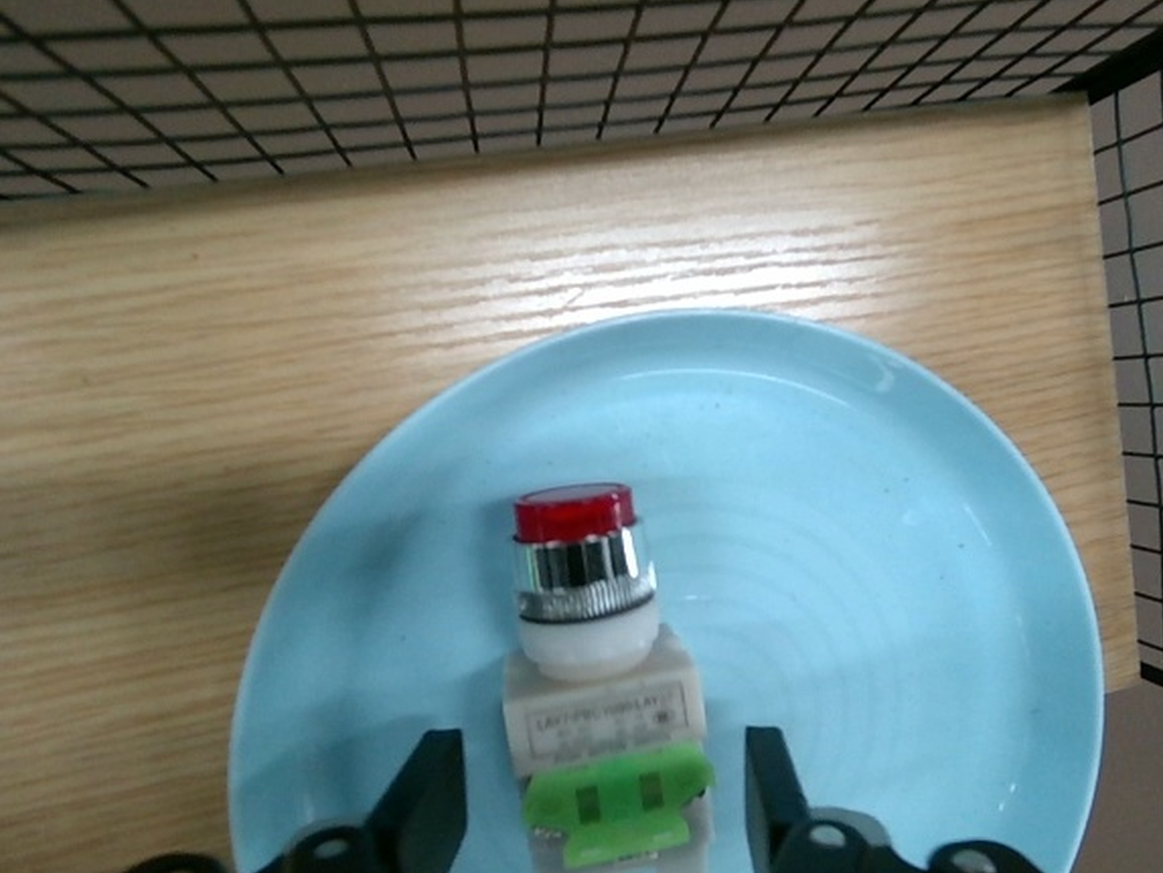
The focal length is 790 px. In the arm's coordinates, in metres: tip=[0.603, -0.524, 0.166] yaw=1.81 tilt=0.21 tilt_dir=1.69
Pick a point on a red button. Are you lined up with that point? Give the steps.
Red button: at (564, 513)
Where the gripper would land: (605, 767)
Error right in the picture ≈ -0.007 m
Error up in the picture ≈ 0.055 m
Picture right, in the arm's axes = (cos(yaw), sin(yaw)) = (cos(1.81), sin(1.81)) = (-0.237, 0.972)
Picture up, in the arm's axes = (-sin(yaw), cos(yaw)) = (-0.972, -0.237)
Move = error right × picture right + error up × picture up = -0.007 × (-0.237, 0.972) + 0.055 × (-0.972, -0.237) = (-0.052, -0.020) m
Goal = tip + move = (0.603, -0.524) + (-0.052, -0.020) = (0.551, -0.544) m
Distance to move = √((-0.052)² + (-0.020)²) = 0.056 m
Lined up (within 0.02 m)? 0.056 ≥ 0.02, so no
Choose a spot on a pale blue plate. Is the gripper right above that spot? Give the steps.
Pale blue plate: at (876, 594)
Where the gripper would land: (605, 767)
Error right in the picture ≈ 0.067 m
Error up in the picture ≈ 0.029 m
Picture right, in the arm's axes = (cos(yaw), sin(yaw)) = (cos(1.81), sin(1.81)) = (-0.237, 0.972)
Picture up, in the arm's axes = (-sin(yaw), cos(yaw)) = (-0.972, -0.237)
Move = error right × picture right + error up × picture up = 0.067 × (-0.237, 0.972) + 0.029 × (-0.972, -0.237) = (-0.044, 0.058) m
Goal = tip + move = (0.603, -0.524) + (-0.044, 0.058) = (0.559, -0.466) m
Distance to move = √((-0.044)² + 0.058²) = 0.073 m
Lined up (within 0.02 m)? 0.073 ≥ 0.02, so no
